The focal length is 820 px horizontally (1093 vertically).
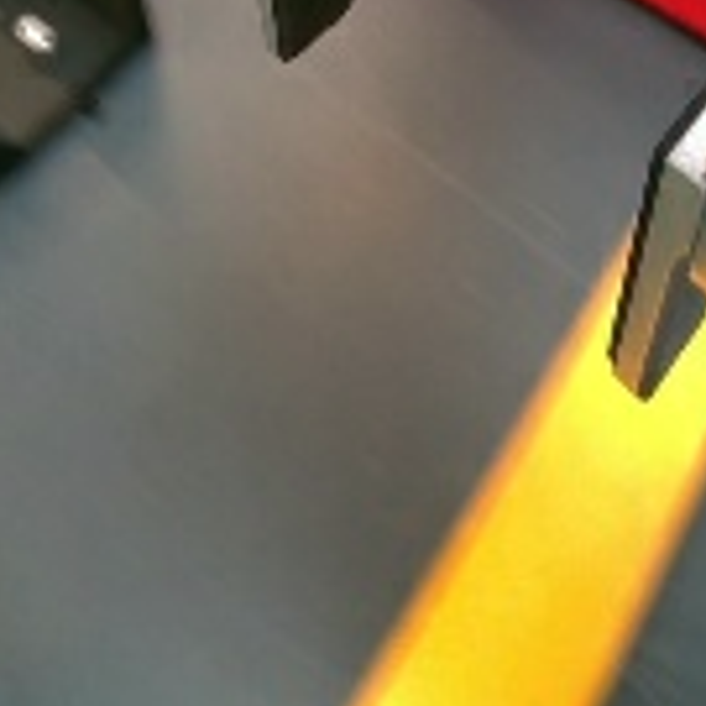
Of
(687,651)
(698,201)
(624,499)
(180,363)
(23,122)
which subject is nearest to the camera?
(698,201)

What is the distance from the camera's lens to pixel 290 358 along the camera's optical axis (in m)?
0.24

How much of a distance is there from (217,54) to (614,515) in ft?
0.63

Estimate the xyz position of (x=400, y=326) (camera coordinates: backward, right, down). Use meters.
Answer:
(-0.245, 0.014, -0.006)

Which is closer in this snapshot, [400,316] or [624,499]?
[624,499]

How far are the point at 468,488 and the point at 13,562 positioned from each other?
0.12 metres

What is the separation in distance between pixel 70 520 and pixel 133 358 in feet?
0.13

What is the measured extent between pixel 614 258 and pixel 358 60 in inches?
4.18

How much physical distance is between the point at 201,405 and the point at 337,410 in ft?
0.13

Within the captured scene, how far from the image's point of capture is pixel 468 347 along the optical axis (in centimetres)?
24.1

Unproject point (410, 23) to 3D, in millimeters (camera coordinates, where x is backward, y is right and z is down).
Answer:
(-298, 21, -91)

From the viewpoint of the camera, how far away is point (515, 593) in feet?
0.57

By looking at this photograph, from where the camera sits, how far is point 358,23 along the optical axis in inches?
11.78

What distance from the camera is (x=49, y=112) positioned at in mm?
280

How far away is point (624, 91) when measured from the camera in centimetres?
27.9

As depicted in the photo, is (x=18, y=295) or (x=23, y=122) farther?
(x=23, y=122)

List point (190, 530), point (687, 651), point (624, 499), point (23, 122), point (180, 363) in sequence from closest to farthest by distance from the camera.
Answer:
point (624, 499), point (687, 651), point (190, 530), point (180, 363), point (23, 122)

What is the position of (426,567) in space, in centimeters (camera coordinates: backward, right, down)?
(-21.5, 2.0, 4.2)

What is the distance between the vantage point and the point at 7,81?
0.29 meters

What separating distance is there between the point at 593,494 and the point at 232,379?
0.357ft

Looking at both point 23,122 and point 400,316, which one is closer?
point 400,316

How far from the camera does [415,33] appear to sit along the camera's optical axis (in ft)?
0.97

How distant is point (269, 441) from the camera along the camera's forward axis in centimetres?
23.2
